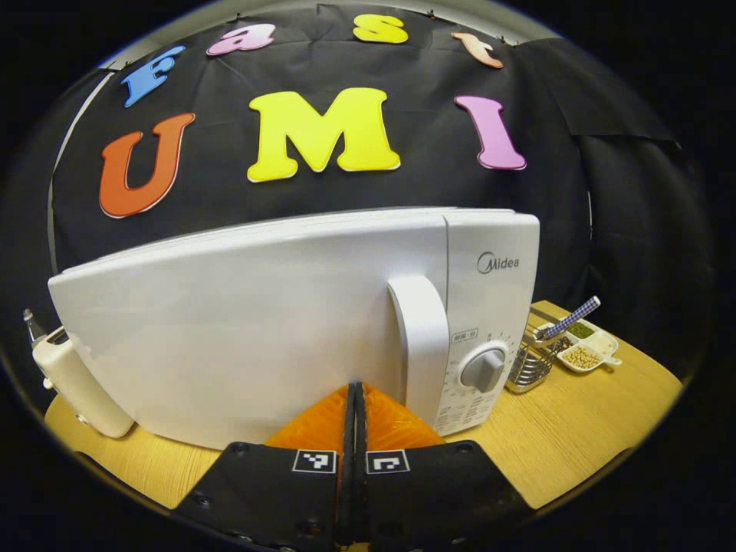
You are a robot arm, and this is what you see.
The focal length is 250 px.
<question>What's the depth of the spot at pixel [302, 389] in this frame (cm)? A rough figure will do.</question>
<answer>About 13 cm.</answer>
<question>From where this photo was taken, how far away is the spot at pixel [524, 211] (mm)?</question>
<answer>Its depth is about 568 mm.</answer>
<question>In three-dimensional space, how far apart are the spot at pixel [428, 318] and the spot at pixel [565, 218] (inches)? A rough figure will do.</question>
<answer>Close to 33 in.</answer>
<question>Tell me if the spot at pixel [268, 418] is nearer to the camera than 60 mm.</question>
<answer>no</answer>
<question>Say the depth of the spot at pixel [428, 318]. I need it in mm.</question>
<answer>103 mm from the camera.</answer>
